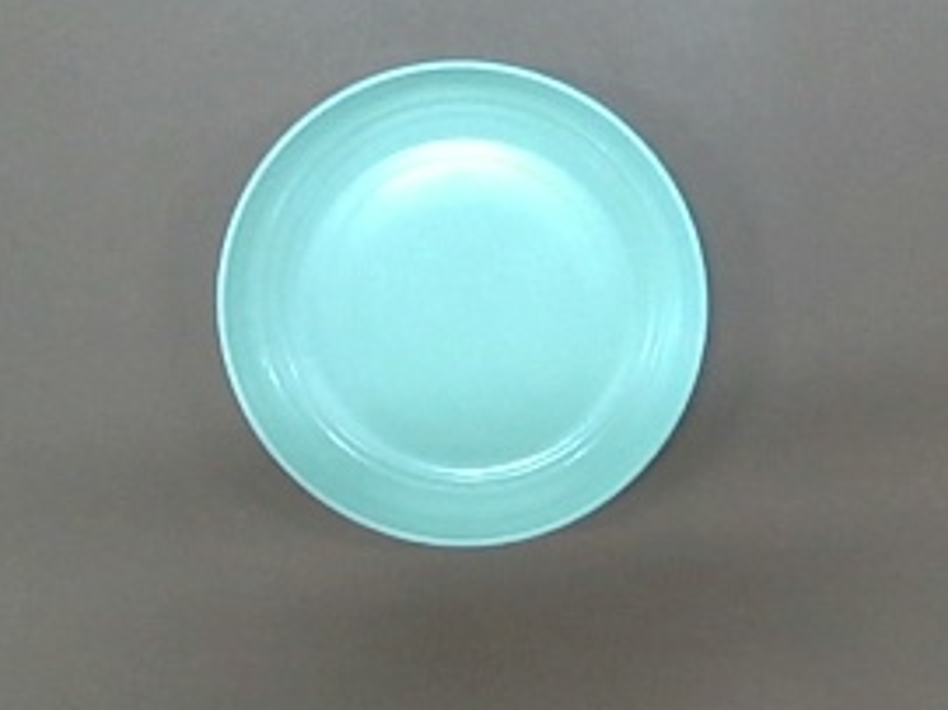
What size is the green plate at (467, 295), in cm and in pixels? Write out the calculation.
Actual size ≈ 19.7 cm
Opposite edges: (218, 304), (704, 304)
Size in the image = 704 - 218 = 486 px
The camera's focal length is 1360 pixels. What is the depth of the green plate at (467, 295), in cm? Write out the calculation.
Depth = focal length · actual size / size in the image = 1360 · 19.7 / 486 = 55.1 cm
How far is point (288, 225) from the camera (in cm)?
55.6
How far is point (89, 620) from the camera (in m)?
0.59
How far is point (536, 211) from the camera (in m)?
0.56
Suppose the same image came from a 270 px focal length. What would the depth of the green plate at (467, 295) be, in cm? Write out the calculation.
Depth = focal length · actual size / size in the image = 270 · 19.7 / 486 = 10.9 cm
